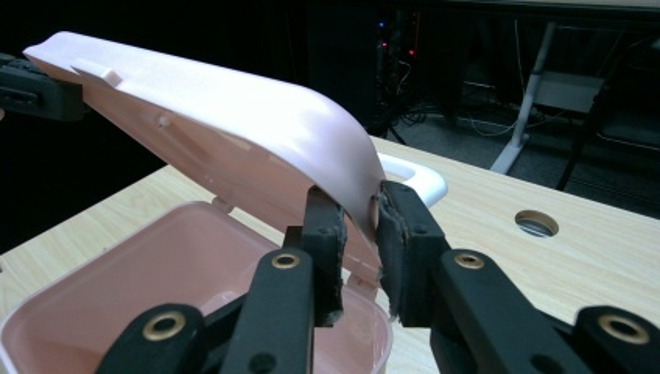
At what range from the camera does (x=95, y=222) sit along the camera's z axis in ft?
1.570

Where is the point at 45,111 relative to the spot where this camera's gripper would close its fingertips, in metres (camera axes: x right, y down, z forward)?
(-0.174, -0.053, 0.083)

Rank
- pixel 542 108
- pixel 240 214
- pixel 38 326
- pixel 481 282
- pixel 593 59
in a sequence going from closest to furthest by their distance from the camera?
pixel 481 282 → pixel 38 326 → pixel 240 214 → pixel 593 59 → pixel 542 108

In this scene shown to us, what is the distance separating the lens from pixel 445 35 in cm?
161.1

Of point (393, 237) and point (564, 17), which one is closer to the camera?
point (393, 237)

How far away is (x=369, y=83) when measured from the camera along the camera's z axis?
1.630 m

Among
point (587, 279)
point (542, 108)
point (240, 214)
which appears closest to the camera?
point (587, 279)

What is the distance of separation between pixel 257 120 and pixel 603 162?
1.951 metres

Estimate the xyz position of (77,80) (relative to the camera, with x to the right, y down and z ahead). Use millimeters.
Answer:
(-143, -61, 190)

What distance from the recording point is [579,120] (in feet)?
5.785

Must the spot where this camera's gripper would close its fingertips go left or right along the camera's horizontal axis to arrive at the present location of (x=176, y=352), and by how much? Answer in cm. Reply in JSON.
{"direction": "left", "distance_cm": 3.1}

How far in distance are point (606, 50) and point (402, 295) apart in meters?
1.846

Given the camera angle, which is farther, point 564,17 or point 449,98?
point 449,98

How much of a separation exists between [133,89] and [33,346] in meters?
0.217

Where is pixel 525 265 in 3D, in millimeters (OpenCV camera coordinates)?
(221, 88, 377)

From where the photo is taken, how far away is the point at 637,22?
0.806m

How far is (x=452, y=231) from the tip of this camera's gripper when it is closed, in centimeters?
34.8

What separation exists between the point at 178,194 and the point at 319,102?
49.0 cm

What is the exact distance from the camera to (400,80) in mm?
2026

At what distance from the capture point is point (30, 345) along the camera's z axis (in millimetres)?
226

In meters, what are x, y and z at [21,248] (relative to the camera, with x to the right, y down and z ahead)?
(-0.408, 0.081, 0.445)

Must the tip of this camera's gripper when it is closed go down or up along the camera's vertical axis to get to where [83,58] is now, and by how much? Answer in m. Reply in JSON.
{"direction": "up", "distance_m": 0.073}

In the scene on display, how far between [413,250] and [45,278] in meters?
0.498

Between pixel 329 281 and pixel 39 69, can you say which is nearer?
pixel 329 281

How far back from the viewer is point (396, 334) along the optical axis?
12.76 inches

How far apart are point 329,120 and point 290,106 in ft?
0.036

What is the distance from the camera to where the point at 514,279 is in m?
0.363
